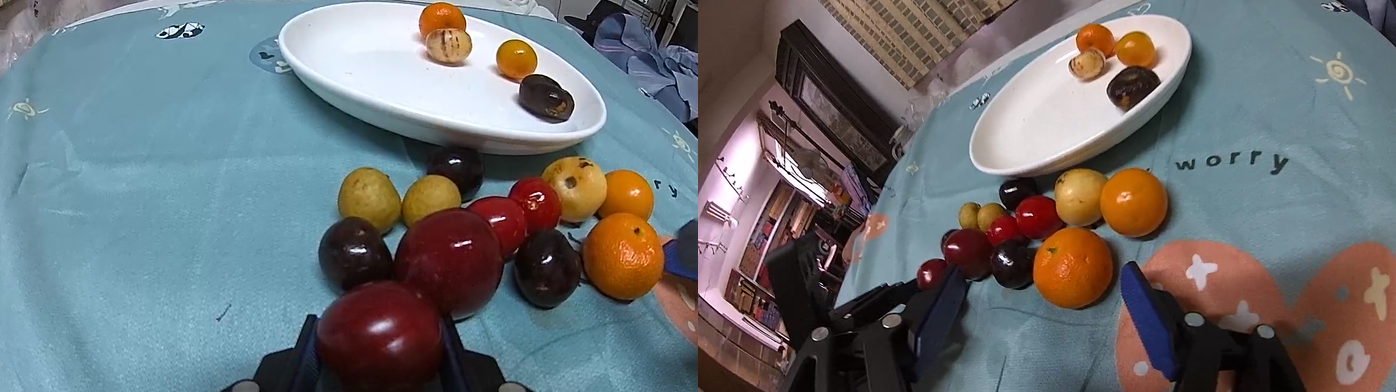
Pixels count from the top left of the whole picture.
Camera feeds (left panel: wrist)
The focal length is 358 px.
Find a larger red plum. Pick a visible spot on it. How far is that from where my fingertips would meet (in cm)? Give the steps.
Where the fingertips would meet: at (376, 325), depth ≈ 13.1 cm
Larger red plum: at (449, 271), depth ≈ 11.5 cm
Forward = object depth - fingertip depth = 11.5 - 13.1 = -1.6 cm
Right of the fingertips ≈ 2.4 cm
Down from the fingertips ≈ -2.2 cm
Total distance = √(forward² + right² + down²) = √((-1.6)² + 2.4² + (-2.2)²) = 3.6 cm
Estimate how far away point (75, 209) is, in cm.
13.9
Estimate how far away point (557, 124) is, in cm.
23.2
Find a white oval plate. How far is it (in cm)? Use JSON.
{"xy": [378, 80], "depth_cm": 24.5}
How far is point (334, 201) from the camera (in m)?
0.166
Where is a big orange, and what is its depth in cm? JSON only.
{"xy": [623, 255], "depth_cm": 13.5}
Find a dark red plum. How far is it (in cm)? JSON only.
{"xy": [381, 344], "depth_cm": 9.1}
